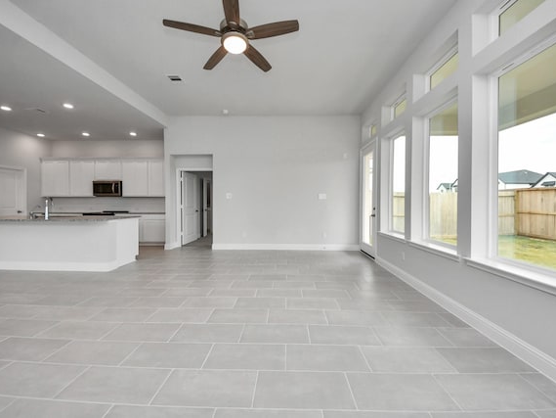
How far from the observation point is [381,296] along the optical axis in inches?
130

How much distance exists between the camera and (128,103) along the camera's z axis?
511 centimetres

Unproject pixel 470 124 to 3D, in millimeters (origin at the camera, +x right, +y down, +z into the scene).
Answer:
(1797, -783, 2564)

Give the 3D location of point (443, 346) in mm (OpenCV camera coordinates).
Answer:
(1274, 1052, 2125)

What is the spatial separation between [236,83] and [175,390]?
4.47 m

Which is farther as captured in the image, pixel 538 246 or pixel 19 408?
pixel 538 246

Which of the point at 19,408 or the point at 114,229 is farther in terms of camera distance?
the point at 114,229

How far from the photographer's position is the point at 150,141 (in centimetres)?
794

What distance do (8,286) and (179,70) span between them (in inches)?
148

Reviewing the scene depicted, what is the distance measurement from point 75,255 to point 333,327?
437 cm

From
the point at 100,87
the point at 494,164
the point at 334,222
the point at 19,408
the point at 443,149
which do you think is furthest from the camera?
the point at 334,222

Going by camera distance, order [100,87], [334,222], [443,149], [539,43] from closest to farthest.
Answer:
[539,43], [443,149], [100,87], [334,222]

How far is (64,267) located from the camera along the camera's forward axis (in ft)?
15.4

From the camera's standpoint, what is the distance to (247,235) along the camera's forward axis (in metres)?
6.65

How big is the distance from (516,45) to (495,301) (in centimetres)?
196

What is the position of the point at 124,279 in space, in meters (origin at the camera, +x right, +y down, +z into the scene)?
(-2.19, 1.01, 4.12)

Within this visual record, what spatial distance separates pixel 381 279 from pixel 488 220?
1.79 meters

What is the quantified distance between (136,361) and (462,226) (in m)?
2.99

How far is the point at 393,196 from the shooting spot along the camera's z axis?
4828 mm

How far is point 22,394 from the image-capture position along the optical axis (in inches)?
65.4

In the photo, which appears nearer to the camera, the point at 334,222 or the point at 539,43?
the point at 539,43

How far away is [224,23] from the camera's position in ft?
9.41

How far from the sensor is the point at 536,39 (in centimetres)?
195
